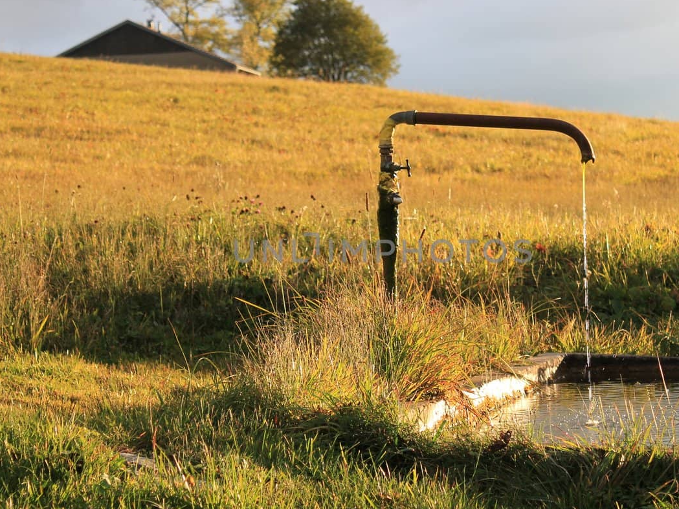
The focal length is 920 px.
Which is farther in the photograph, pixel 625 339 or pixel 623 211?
pixel 623 211

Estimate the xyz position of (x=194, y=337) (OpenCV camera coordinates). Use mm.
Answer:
(-1145, 655, 7321)

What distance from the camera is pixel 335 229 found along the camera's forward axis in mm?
8955

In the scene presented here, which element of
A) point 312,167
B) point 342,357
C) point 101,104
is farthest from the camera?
point 101,104

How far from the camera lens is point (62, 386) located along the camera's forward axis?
18.6ft

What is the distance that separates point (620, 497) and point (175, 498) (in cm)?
174

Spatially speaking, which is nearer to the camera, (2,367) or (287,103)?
(2,367)

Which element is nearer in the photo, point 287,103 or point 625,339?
point 625,339

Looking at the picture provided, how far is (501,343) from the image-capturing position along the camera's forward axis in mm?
5621

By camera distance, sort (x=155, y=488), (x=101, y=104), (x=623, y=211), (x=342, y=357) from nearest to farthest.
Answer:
(x=155, y=488), (x=342, y=357), (x=623, y=211), (x=101, y=104)

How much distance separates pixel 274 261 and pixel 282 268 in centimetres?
22

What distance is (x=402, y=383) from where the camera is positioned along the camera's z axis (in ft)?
15.4

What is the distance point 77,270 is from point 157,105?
17455mm

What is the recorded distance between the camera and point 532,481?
150 inches

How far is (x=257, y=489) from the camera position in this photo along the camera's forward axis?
11.5ft

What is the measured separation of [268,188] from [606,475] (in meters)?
10.9

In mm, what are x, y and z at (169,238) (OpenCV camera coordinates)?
(-1540, -141, 8389)

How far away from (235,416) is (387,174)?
1782mm

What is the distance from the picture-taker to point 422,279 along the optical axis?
7946 mm

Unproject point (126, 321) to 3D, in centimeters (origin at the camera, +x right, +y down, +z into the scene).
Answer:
(-170, 53, 744)

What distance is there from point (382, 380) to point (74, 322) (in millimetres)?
3474

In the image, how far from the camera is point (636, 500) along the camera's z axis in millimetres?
3620

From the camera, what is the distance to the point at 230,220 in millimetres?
9086
